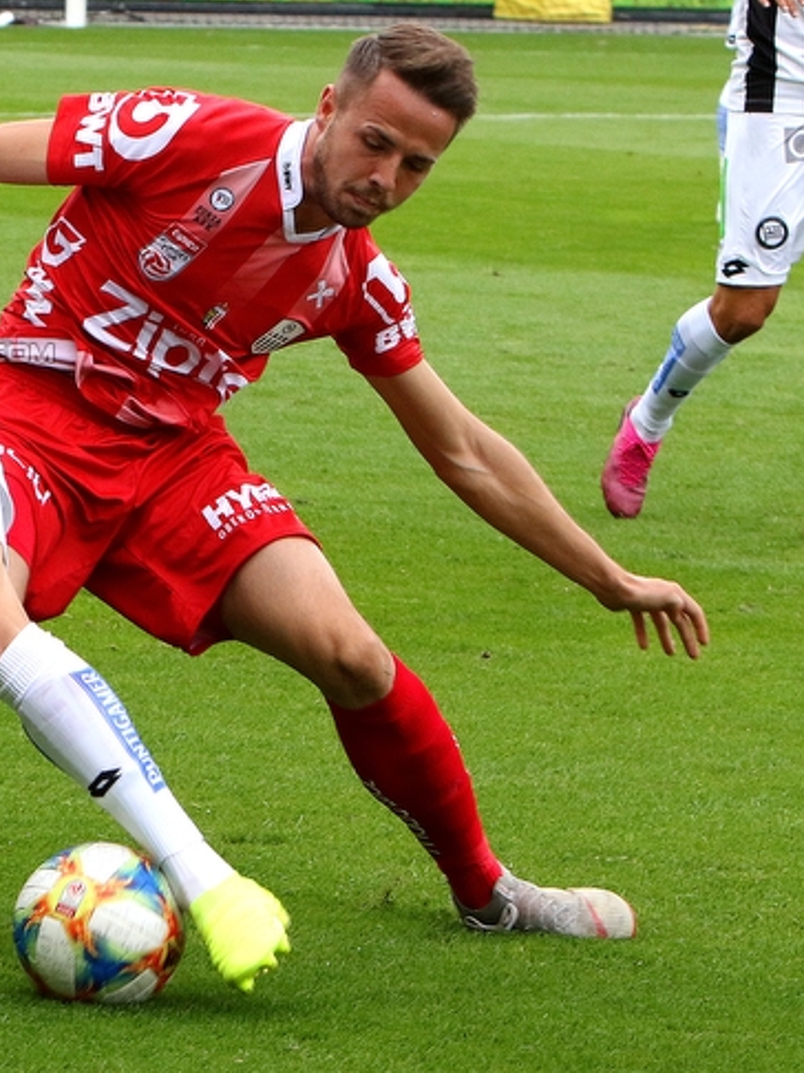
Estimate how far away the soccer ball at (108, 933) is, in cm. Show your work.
Endpoints: (11, 927), (183, 927)
True span ≈ 25.6 cm
Span in pixels = 183 - 11 = 172 px
Focal length ≈ 5410 px
Distance from the camera = focal length · true span / span in pixels = 5410 · 25.6 / 172 = 805.2 cm
